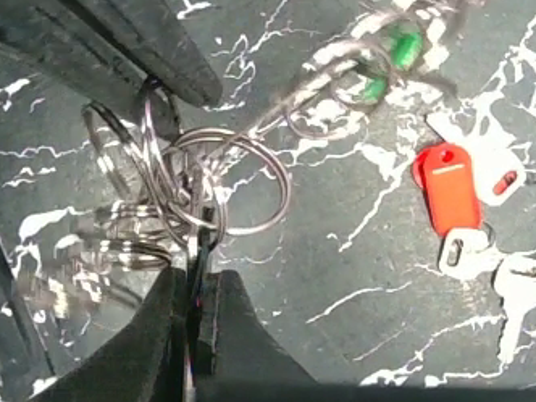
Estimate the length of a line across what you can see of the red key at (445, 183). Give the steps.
True size ≈ 3.9 cm
Opposite edges: (436, 146), (456, 226)
Size in pixels = sqrt((456 - 436)^2 + (226 - 146)^2) = 82 px
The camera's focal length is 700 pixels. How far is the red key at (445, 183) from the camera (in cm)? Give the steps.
Depth = focal length * true size / size in pixels = 700 * 3.9 / 82 = 33.3 cm
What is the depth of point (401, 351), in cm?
34.2
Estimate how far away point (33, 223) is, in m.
0.35
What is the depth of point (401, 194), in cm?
33.2
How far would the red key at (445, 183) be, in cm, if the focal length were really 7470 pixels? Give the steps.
Depth = focal length * true size / size in pixels = 7470 * 3.9 / 82 = 355.3 cm
